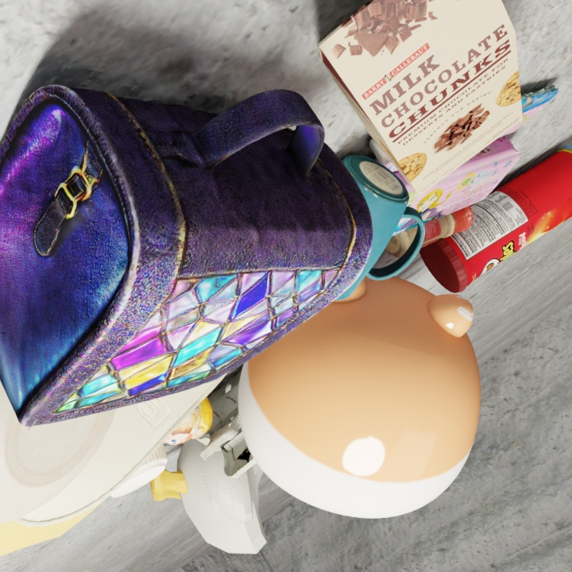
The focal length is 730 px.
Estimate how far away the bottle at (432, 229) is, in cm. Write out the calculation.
Edges: (385, 250), (473, 214)
True span ≈ 10.5 cm
Span in the image = √((473 - 385)² + (250 - 214)²) = 95 px
Depth = focal length · true span / span in the image = 730 · 10.5 / 95 = 80.7 cm
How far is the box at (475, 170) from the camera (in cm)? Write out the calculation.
Edges: (370, 148), (558, 91)
True span ≈ 19.0 cm
Span in the image = √((558 - 370)² + (148 - 91)²) = 196 px
Depth = focal length · true span / span in the image = 730 · 19.0 / 196 = 70.8 cm
